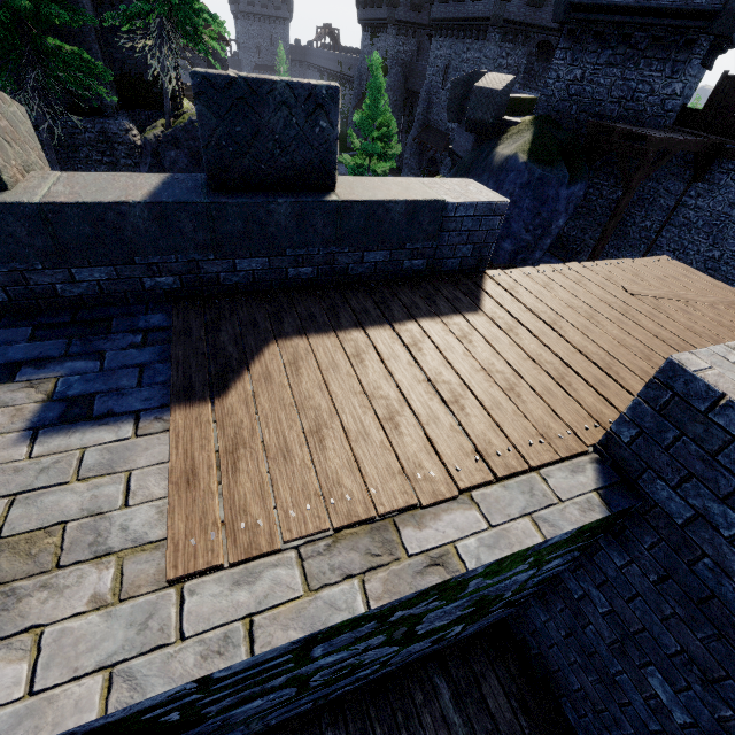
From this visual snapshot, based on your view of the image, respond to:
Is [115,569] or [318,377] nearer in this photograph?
[115,569]

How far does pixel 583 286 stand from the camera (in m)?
5.38

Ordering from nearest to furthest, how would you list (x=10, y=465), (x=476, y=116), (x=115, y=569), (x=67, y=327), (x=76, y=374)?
(x=115, y=569) → (x=10, y=465) → (x=76, y=374) → (x=67, y=327) → (x=476, y=116)

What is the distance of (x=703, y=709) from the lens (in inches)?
101

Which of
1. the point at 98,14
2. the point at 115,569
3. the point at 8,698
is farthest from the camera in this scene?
the point at 98,14

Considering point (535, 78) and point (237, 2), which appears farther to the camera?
point (237, 2)

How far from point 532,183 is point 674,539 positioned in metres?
15.2

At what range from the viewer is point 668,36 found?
12.8m

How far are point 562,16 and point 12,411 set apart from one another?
20263 millimetres

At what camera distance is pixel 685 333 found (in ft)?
15.2

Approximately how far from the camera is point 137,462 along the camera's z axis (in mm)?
2559

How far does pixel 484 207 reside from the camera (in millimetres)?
4707

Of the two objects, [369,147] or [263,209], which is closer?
[263,209]

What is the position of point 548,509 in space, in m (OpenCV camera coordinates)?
(1.29, 1.01, 2.61)

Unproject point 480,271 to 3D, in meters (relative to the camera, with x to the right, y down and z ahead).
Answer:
(1.66, -1.41, 5.39)

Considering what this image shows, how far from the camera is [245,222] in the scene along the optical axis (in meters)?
3.81

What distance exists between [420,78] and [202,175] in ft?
162

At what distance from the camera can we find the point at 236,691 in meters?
2.17

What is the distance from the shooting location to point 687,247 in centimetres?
1487

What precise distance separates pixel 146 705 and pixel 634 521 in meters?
3.31

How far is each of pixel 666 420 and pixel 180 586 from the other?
3222mm

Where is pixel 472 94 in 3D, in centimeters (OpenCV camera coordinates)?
(479, -1244, 1677)

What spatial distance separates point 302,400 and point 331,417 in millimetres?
306
